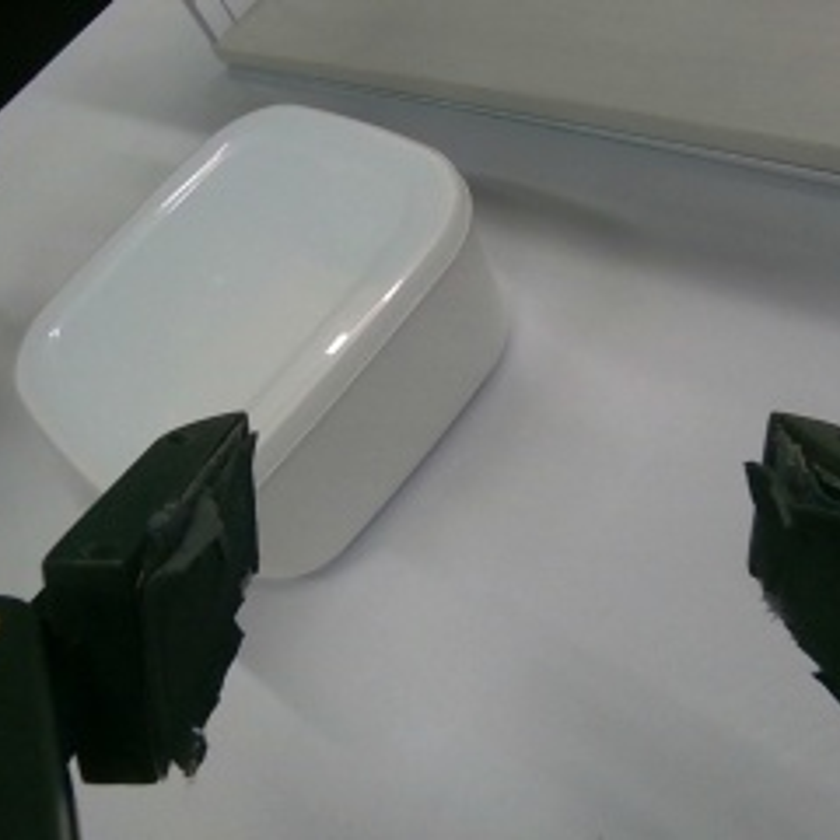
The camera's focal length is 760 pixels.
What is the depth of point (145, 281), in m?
0.222
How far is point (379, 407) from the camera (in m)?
0.205
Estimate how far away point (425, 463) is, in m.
0.234
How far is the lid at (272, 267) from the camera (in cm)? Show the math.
Physical size ≈ 12.1 cm
Edge pixels: (82, 471), (395, 136)
Size in the image = sqrt((395 - 82)^2 + (471 - 136)^2) = 458 px
Distance from the camera = focal length * physical size / size in the image = 760 * 12.1 / 458 = 20.1 cm
